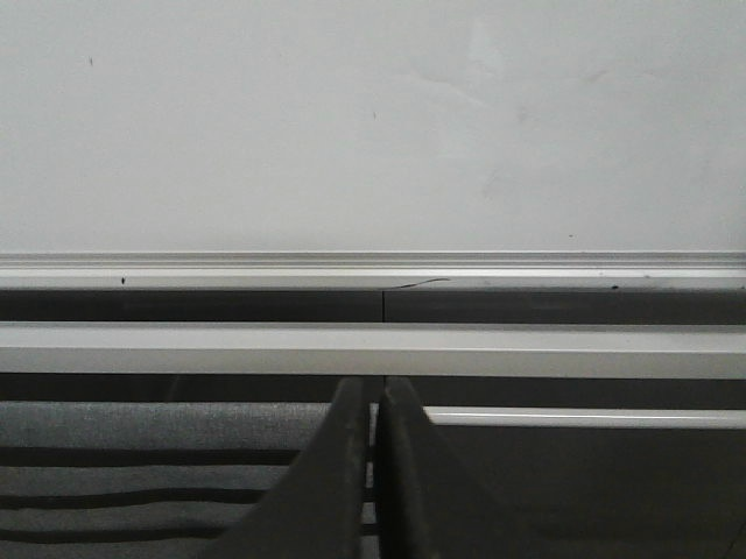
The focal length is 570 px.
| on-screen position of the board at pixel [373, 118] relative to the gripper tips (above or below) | Above. |
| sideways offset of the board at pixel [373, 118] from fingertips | Right: 0.2 centimetres. |
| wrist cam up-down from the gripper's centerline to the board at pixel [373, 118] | Up: 4.4 centimetres. |
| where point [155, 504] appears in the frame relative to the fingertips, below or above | Below. |
